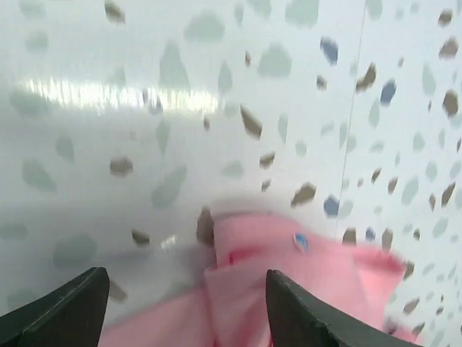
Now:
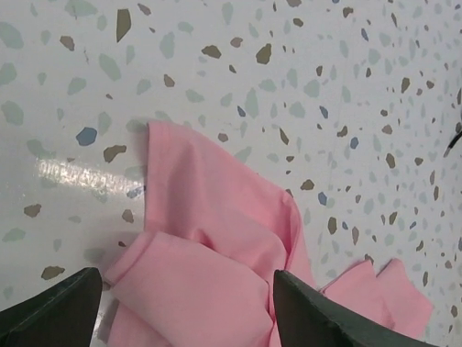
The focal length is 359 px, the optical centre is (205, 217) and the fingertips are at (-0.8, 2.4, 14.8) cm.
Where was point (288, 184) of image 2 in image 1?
[269, 205]
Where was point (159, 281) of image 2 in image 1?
out of view
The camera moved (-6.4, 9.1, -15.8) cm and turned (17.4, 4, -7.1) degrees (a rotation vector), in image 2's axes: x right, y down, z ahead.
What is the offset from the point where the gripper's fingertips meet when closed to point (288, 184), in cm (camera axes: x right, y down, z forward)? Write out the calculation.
In image 1: (269, 205)
Lens distortion: small
Corrected for the turn = (269, 205) rotated by (-17.4, -4, 7.1) degrees = (239, 323)
Shift in y = 323 - 184 = 139 px
Pixels from centre = 323 - 217 = 106 px
Depth = (focal length × move down - pixels from centre × move ahead) / shift = (359 × 9.1 - 106 × (-15.8)) / 139 = (3266.9 - (-1674.8)) / 139 = 4941.7 / 139 = 35.6 cm
Right of the camera = (x - centre x) × depth / focal length = (288 - 205) × 35.6 / 359 = 8.2 cm
Down from the camera = (y - centre y) × depth / focal length = (184 - 217) × 35.6 / 359 = -3.3 cm
From the fingertips = (right, down, depth) - fingertips = (8.2, -3.3, 35.6) - (-0.8, 2.4, 14.8) = (9.0, -5.7, 20.8) cm
If I closed now, would that point be between the fingertips? no
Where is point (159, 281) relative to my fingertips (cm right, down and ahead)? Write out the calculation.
In image 1: out of view, so can't triangulate
Depth by eye ≈ 24.3 cm
Right of the camera = (x - centre x) × depth / focal length = (159 - 205) × 24.3 / 359 = -3.1 cm
Down from the camera = (y - centre y) × depth / focal length = (281 - 217) × 24.3 / 359 = 4.3 cm
From the fingertips = (right, down, depth) - fingertips = (-3.1, 4.3, 24.3) - (-0.8, 2.4, 14.8) = (-2.3, 1.9, 9.5) cm
If I closed now, would that point be between the fingertips? no
